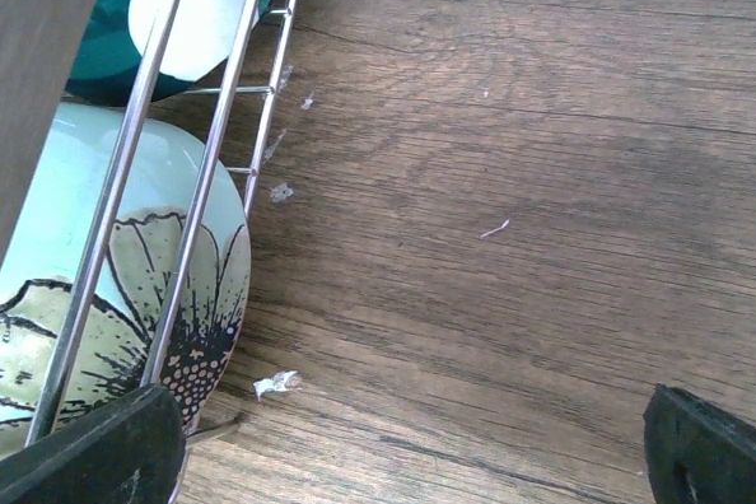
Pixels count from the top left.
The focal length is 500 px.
Compare the dish rack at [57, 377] and the flower-patterned mint bowl at [43, 256]: which is nearer the fingertips?
[a] the flower-patterned mint bowl [b] the dish rack
=> b
